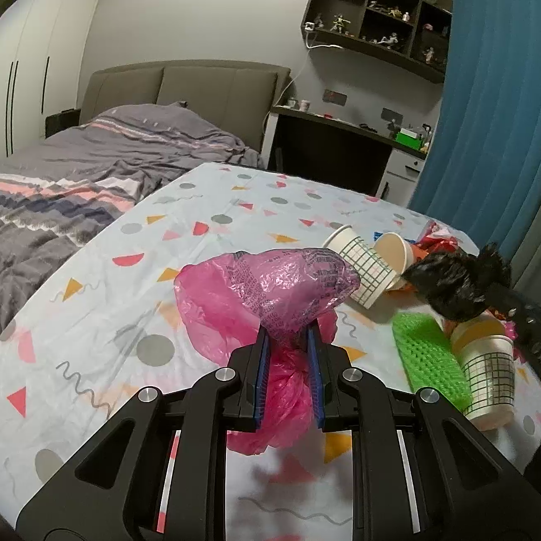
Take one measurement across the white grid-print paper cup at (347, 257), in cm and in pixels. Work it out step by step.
True size ≈ 8.3 cm
Endpoints: (328, 238), (382, 293)
Size in the image = √((382 − 328)² + (293 − 238)²) = 77 px
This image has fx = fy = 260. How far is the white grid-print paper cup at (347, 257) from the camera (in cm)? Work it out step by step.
Distance from the camera = focal length × true size / size in the image = 260 × 8.3 / 77 = 28.0 cm
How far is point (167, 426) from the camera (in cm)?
6.1
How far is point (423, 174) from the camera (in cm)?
126.3
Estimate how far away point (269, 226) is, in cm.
39.0
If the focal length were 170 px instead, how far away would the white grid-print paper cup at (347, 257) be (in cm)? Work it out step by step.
Distance from the camera = focal length × true size / size in the image = 170 × 8.3 / 77 = 18.3 cm
